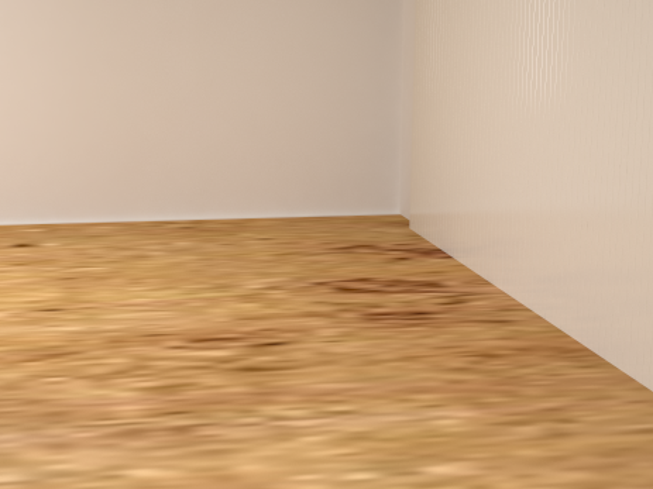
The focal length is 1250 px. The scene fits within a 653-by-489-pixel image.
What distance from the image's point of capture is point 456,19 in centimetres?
624

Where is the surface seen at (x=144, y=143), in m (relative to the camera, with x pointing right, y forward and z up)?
(-1.06, 7.20, 0.59)

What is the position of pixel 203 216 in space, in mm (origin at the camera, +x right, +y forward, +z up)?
(-727, 7364, 168)

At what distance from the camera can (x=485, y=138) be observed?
232 inches

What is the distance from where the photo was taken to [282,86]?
288 inches

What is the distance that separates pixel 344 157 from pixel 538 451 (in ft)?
12.8

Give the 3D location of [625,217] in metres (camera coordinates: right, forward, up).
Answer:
(1.07, 4.52, 0.10)

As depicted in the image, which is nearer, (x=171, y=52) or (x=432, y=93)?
(x=432, y=93)

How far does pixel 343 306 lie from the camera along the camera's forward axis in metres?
5.43

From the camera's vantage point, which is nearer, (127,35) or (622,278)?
(622,278)

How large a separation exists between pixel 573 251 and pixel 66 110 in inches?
131

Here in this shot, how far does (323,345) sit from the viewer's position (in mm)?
4836

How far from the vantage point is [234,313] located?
17.3 ft

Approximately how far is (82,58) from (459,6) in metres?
2.21

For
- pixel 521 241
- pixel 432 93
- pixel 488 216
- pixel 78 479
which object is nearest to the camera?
pixel 78 479

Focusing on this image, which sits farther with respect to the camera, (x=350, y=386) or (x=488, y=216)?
(x=488, y=216)

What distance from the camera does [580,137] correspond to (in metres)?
4.86

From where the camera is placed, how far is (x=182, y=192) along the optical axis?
24.0 ft

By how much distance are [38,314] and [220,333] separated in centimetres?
81

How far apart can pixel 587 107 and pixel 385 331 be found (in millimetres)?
1188

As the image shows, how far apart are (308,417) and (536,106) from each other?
6.32ft

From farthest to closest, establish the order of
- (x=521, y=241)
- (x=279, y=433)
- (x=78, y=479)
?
(x=521, y=241)
(x=279, y=433)
(x=78, y=479)

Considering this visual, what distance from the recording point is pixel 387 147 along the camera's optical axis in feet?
24.7
